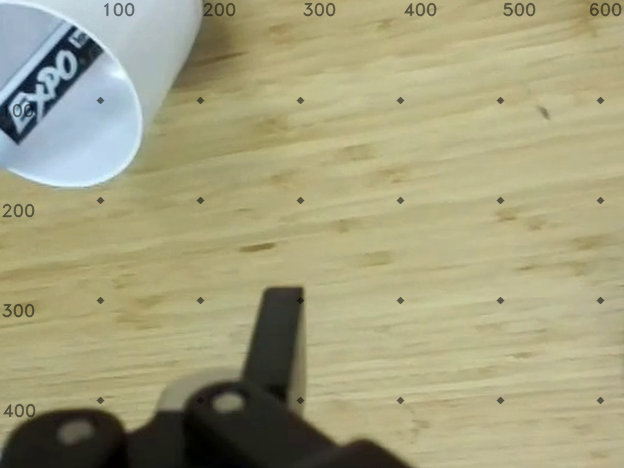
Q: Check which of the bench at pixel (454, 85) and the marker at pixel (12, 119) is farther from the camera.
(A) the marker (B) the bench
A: (B)
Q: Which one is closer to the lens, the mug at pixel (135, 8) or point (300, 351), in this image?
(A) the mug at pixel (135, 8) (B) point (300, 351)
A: (B)
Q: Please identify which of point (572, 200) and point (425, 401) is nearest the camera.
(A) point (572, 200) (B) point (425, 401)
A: (A)
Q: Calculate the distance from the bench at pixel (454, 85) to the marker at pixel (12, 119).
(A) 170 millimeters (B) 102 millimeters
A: (A)
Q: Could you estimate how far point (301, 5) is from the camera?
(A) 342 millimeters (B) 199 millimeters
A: (A)
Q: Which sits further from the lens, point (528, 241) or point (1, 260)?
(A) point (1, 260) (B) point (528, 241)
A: (A)
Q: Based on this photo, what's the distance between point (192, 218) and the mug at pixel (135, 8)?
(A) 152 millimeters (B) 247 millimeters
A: (A)
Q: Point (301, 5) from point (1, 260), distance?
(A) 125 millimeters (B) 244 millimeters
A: (B)
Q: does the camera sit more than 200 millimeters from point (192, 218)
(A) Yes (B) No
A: (A)
